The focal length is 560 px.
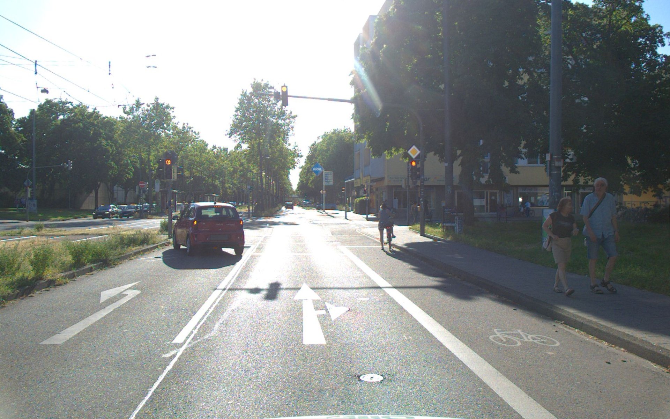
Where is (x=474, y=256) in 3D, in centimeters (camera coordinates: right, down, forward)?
(359, 129, 1513)

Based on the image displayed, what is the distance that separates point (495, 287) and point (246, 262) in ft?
22.3

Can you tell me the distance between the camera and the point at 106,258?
525 inches

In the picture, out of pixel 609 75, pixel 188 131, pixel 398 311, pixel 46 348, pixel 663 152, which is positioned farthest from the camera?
pixel 188 131

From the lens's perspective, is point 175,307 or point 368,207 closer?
point 175,307

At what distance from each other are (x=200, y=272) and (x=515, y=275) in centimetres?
671

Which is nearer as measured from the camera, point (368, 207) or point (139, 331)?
point (139, 331)

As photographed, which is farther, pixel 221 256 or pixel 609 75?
pixel 609 75

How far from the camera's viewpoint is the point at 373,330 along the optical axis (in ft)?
23.4

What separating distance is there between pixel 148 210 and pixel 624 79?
152 ft

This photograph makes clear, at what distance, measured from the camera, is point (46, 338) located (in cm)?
639

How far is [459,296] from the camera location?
31.7 feet

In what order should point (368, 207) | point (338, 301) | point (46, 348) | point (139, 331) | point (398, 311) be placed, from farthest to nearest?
point (368, 207), point (338, 301), point (398, 311), point (139, 331), point (46, 348)

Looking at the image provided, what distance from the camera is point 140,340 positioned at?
20.9 ft

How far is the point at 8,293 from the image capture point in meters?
8.37

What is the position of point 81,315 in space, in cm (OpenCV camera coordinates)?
(-358, 143, 776)

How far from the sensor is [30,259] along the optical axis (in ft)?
35.9

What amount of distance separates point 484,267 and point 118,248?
33.1 ft

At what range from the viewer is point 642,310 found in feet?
24.9

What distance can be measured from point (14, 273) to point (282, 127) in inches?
2131

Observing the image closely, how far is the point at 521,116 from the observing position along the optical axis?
23.9 meters

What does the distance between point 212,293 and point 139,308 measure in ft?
5.31

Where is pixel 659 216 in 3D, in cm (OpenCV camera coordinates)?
(1871, 58, 3305)
